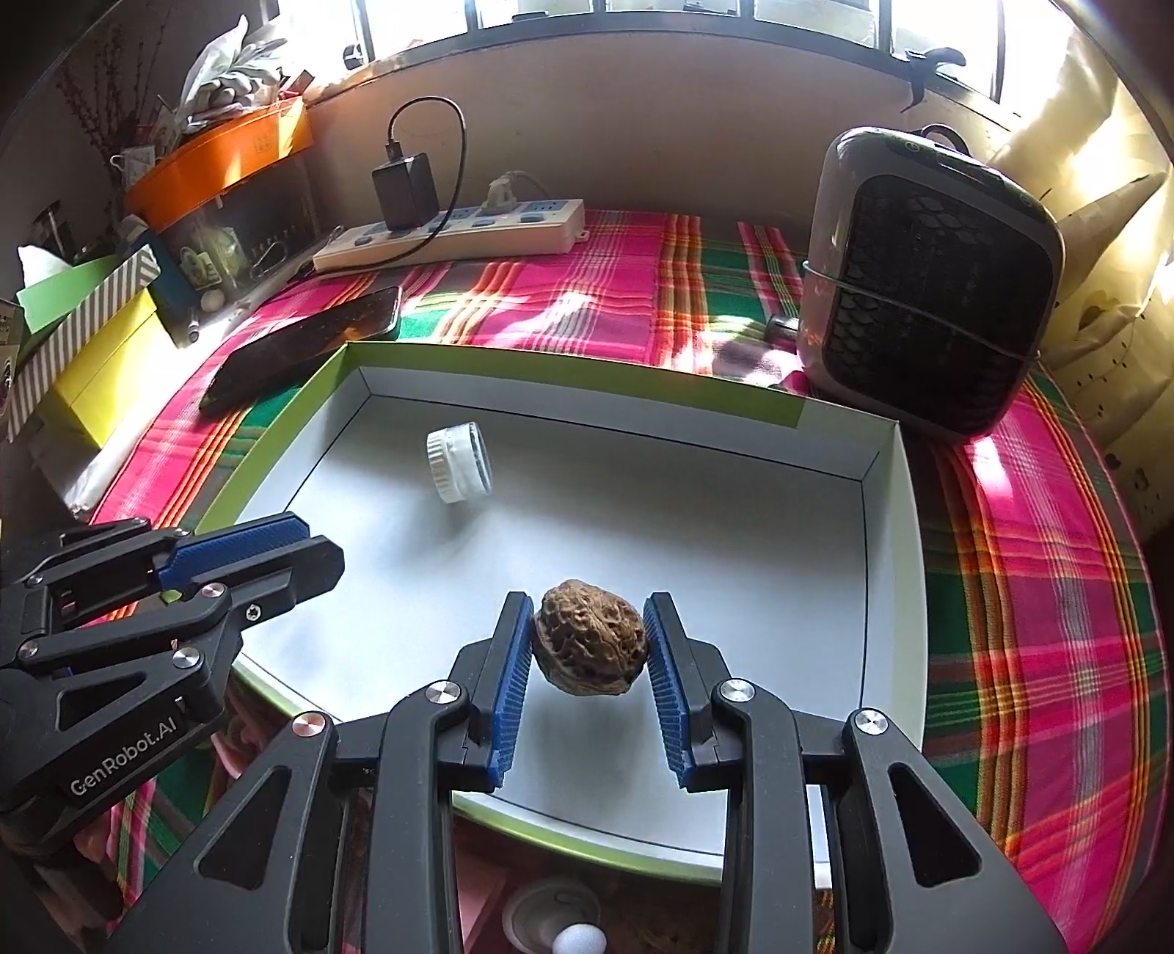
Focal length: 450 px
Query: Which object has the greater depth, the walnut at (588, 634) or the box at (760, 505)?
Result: The box, it's more distant.
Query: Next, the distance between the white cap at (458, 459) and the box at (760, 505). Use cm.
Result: The distance is about 10.9 cm.
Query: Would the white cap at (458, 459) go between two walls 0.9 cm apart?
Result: no
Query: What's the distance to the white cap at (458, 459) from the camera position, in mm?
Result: About 149 mm.
